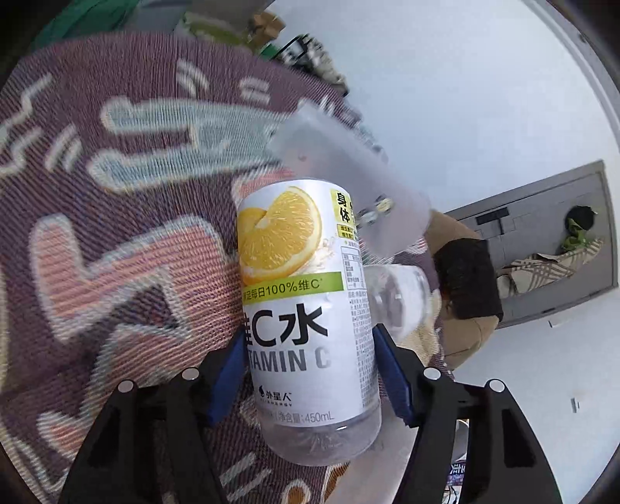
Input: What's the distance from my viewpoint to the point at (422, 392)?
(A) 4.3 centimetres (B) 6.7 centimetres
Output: B
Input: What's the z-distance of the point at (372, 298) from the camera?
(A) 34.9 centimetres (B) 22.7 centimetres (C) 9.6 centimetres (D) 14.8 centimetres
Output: D
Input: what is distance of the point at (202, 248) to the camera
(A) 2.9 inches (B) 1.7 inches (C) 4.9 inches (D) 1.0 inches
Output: C
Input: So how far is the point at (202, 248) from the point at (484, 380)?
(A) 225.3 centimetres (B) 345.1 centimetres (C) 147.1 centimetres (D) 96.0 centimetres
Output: C
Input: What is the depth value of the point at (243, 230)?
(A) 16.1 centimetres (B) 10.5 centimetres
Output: B
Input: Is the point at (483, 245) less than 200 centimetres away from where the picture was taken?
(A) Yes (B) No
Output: A
